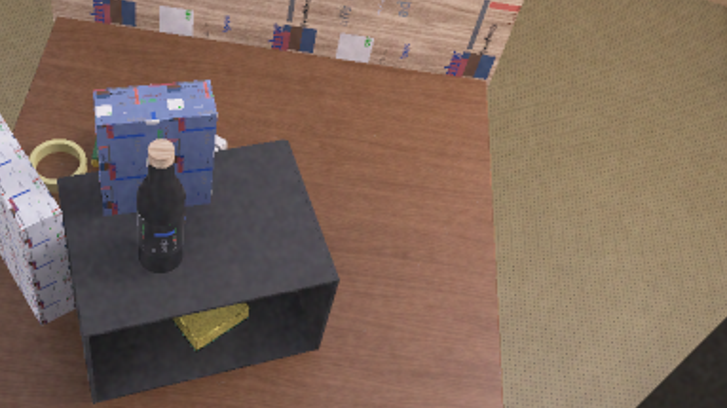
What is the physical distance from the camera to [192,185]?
49.14 inches

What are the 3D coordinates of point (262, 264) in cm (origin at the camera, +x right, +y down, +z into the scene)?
(-13.9, 8.2, 125.7)

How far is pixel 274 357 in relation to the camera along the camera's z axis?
1411mm

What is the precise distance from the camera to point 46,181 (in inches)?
58.66

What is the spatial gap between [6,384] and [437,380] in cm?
63.2

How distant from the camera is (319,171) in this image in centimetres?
162.8

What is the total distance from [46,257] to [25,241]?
0.206ft

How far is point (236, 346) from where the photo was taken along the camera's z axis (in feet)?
4.625

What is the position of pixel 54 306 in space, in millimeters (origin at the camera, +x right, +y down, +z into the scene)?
(-458, 151, 1356)

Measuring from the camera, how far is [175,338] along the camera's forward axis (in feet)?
4.588

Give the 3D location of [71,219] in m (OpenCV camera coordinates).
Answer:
(-0.400, 0.021, 1.243)

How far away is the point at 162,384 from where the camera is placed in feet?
4.448

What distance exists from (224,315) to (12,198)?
1.211 feet

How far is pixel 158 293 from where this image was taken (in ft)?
3.956

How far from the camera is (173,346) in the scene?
139.1 centimetres
